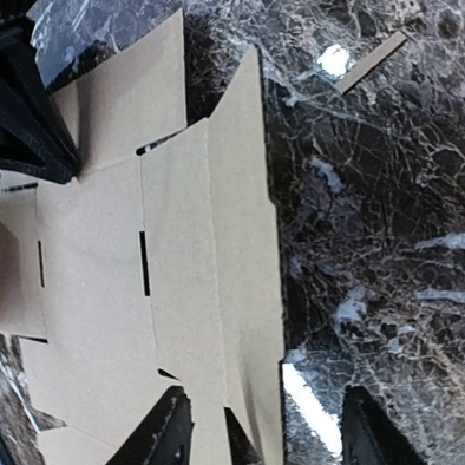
Please estimate the fingertips' distance from the slit located at (142, 234). Answer: 113 mm
Within 40 mm, is the end effector aimed at the cardboard located at (139, 267)? Answer: no
Find the distance between the small stick located at (391, 45) and the camera. Answer: 126 mm
you need to point at the small stick located at (391, 45) - up or down in your camera picture? Answer: up
What's the along-axis gap between the gripper tips and the cardboard located at (139, 267)? Answer: 89 mm
Measure the sideways offset of the small stick located at (391, 45) from the jaws. Answer: 42 mm to the right
